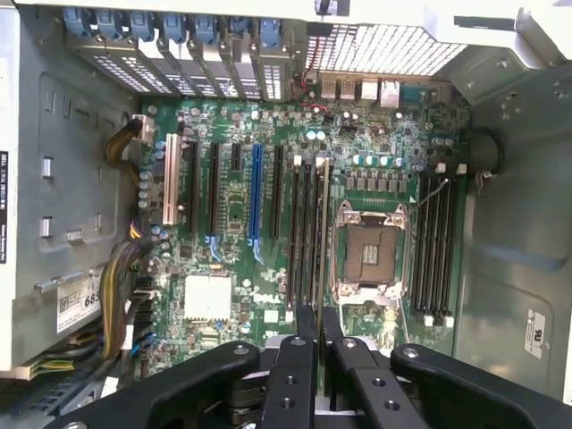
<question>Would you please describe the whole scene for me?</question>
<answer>The view looks down into an open computer case with a green motherboard inside. Several long slots and a square socket are visible on the board, and bundles of wires run along the left side. A black gripper reaches in from the bottom edge.</answer>
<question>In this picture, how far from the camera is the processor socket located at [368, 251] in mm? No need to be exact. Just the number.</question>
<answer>346</answer>
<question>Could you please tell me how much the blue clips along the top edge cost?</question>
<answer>I'm sorry, but I can't tell the price of the blue clips from a photo.</answer>
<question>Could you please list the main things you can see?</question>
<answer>I can see an open metal computer case, a green circuit board, bundled cables, and a black gripper.</answer>
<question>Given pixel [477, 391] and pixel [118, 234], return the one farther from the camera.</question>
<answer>pixel [118, 234]</answer>
